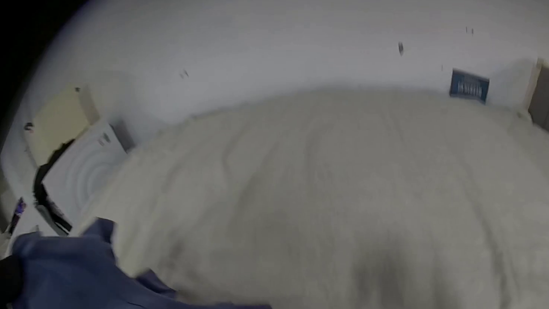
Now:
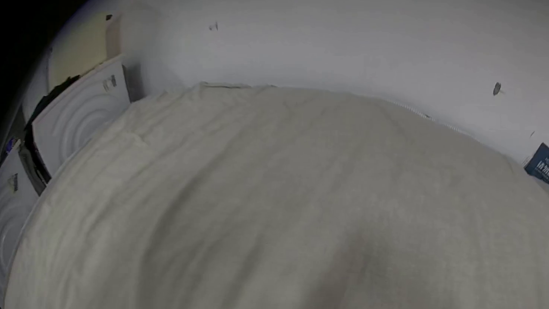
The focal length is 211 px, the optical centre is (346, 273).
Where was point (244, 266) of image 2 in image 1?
[275, 142]
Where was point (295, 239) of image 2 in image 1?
[294, 131]
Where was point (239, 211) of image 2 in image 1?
[264, 134]
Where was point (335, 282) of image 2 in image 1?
[315, 134]
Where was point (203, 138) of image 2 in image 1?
[223, 128]
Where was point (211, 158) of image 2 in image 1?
[236, 130]
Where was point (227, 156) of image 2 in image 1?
[245, 126]
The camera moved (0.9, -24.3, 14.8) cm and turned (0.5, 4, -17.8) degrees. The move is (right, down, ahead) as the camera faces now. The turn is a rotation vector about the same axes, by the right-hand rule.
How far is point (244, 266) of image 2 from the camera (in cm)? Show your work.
Match in image 1: (275, 142)
Lens distortion: too large to triangulate
Estimated depth: about 14.8 cm
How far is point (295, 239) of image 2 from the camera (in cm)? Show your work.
Match in image 1: (294, 131)
Lens distortion: too large to triangulate
Estimated depth: about 16.8 cm
